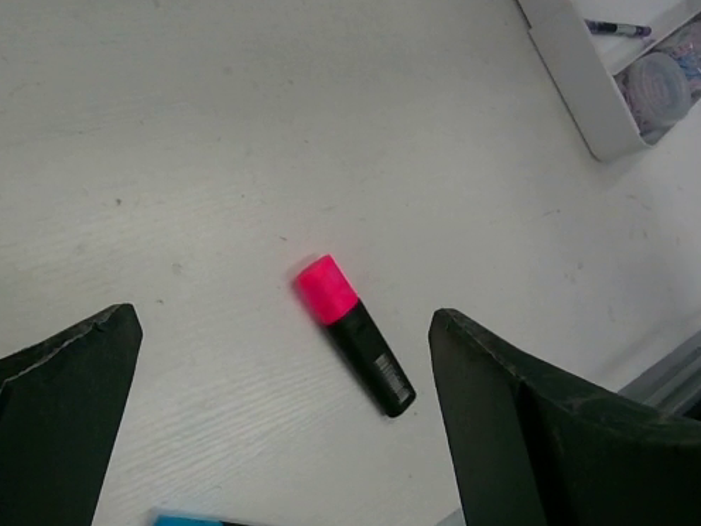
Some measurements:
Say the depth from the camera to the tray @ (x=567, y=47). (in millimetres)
The tray @ (x=567, y=47) sits about 456 mm away.
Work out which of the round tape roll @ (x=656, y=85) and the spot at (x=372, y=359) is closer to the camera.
The spot at (x=372, y=359) is nearer the lens.
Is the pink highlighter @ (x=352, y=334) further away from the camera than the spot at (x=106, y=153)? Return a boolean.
True
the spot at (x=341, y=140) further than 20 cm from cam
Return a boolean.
True
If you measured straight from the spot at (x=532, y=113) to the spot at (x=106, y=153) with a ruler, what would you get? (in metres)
It comes to 0.334 m.
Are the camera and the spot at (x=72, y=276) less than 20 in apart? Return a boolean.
True
